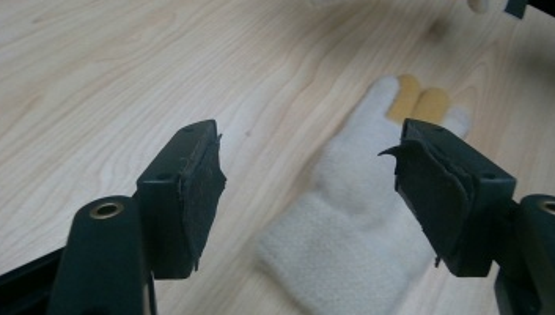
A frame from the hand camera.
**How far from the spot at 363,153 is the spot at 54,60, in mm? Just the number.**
222

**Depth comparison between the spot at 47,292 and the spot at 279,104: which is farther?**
spot at 279,104

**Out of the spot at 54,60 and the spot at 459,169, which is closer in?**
spot at 459,169

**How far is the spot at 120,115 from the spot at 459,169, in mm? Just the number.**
208

